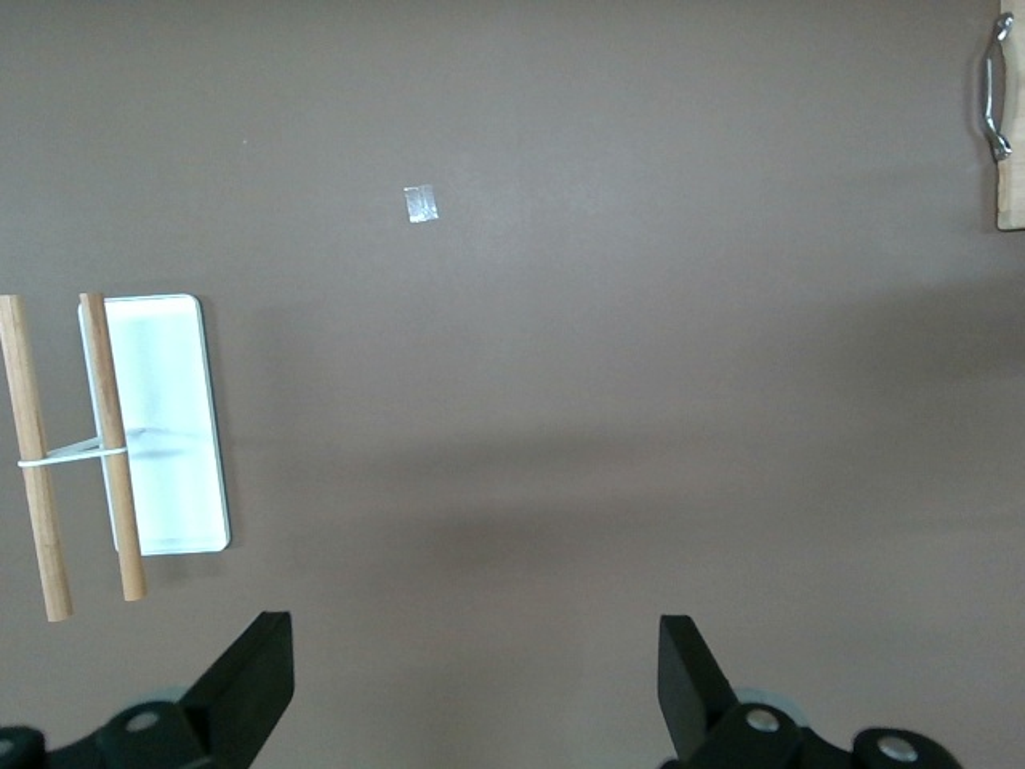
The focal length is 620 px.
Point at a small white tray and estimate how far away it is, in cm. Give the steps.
Position in the image: (157, 343)
Endpoints: (151, 297), (189, 552)
Size in pixels = sqrt((189 - 151)^2 + (552 - 297)^2) = 258 px
True size ≈ 24.0 cm
Distance = focal length * true size / size in pixels = 620 * 24.0 / 258 = 57.7 cm
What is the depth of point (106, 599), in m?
0.599
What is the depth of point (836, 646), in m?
0.603
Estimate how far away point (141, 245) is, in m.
0.552
